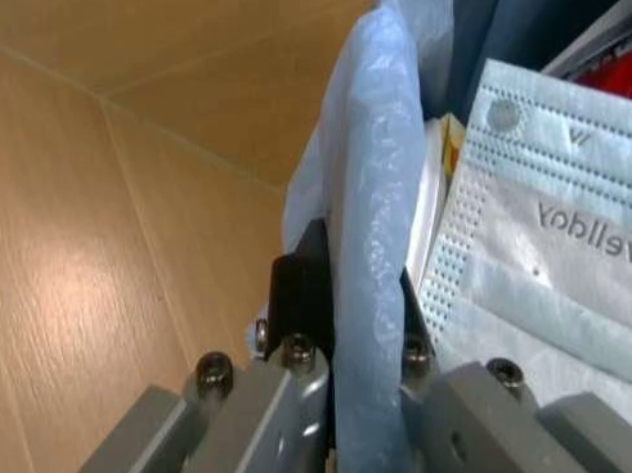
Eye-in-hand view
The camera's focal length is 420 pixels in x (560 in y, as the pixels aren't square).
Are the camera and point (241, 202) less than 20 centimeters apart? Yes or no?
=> No
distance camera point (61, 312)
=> 36 centimeters
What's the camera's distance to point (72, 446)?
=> 34 centimeters
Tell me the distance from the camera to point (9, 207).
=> 37 centimeters
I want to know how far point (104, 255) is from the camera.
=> 39 centimeters
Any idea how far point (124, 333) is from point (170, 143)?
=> 15 centimeters
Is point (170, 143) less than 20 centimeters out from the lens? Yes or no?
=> No
